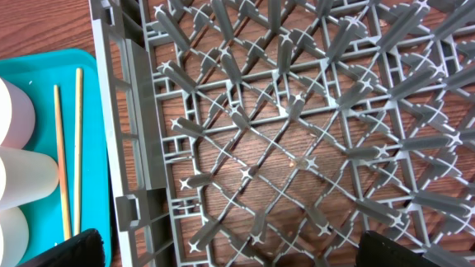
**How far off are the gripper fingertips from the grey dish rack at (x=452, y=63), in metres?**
0.305m

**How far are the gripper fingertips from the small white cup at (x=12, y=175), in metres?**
0.283m

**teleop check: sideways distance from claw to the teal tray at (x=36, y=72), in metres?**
left by 0.268m

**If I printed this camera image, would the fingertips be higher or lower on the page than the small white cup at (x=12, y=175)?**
lower

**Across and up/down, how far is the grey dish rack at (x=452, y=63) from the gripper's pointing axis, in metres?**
right by 0.222m, up by 0.036m

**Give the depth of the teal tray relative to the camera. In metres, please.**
0.366m

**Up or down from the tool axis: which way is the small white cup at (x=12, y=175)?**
down

